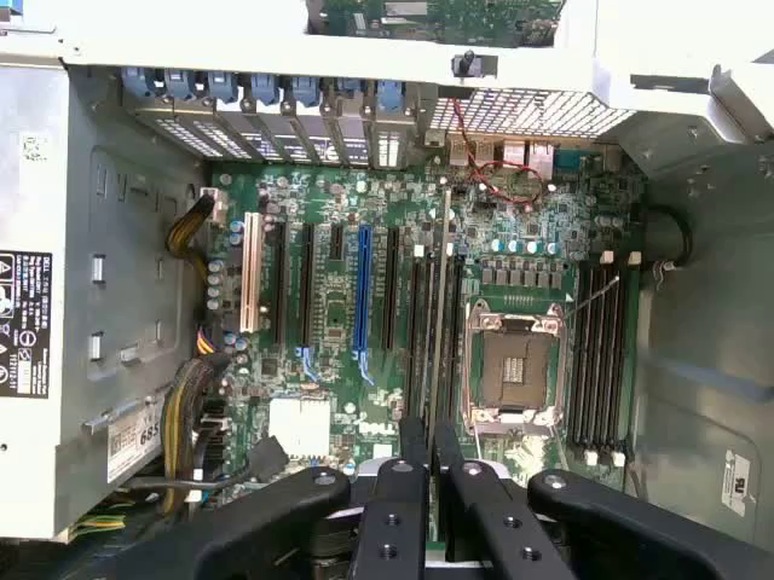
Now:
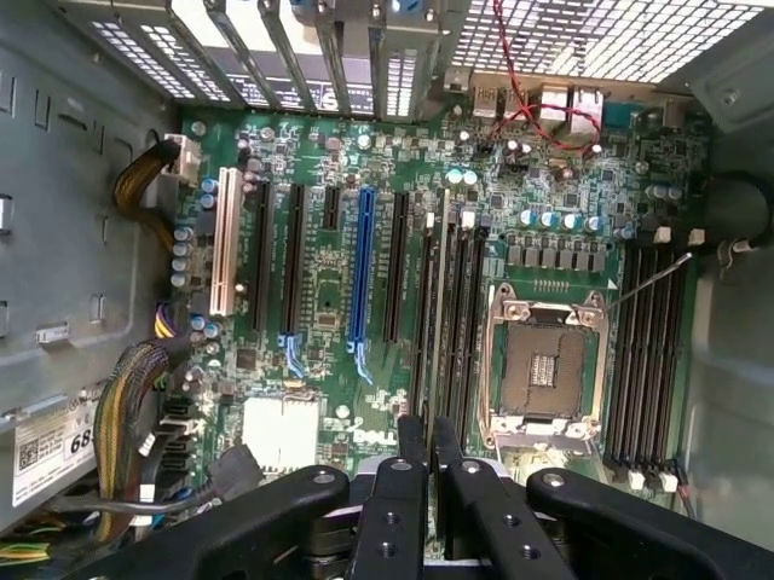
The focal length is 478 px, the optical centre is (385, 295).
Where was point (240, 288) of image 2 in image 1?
[263, 309]
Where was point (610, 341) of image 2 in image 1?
[568, 344]
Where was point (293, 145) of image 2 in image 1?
[303, 191]
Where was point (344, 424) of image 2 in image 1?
[351, 418]
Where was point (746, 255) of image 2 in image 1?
[674, 273]
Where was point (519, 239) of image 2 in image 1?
[491, 263]
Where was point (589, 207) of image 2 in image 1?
[548, 234]
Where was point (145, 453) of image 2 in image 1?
[193, 445]
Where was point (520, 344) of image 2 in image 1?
[494, 349]
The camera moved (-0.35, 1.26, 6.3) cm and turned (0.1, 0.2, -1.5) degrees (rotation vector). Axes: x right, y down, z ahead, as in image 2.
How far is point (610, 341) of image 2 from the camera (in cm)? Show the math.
Match in image 1: (568, 344)
Lens distortion: small
With the camera's turn undone = (568, 344) rotated by (-0.1, -0.2, 1.5) degrees = (565, 350)
Parallax in x = 565 - 610 = -45 px
Pixels from centre = 565 - 385 = 180 px
Depth = (focal length * move right - pixels from centre * move ahead) / parallax = (478 * (-0.35) - 180 * 6.3) / (-45) = (-167.3 - 1134) / (-45) = -1301.3 / (-45) = 28.9 cm
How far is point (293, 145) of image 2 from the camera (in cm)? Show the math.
Match in image 1: (303, 191)
Lens distortion: small
With the camera's turn undone = (303, 191) rotated by (-0.1, -0.2, 1.5) degrees = (304, 190)
Parallax in y = 190 - 145 = 45 px
Pixels from centre = 190 - 295 = -105 px
Depth = (focal length * move down - pixels from centre * move ahead) / parallax = (478 * 1.26 - (-105) * 6.3) / 45 = (602.28 - (-661.5)) / 45 = 1263.78 / 45 = 28.1 cm
